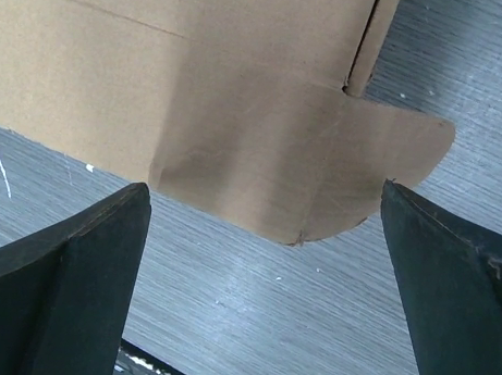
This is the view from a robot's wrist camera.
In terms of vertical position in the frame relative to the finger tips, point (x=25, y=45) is further up.
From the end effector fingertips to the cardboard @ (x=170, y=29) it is 6.1 cm.
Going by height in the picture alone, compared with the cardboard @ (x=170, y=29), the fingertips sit lower.
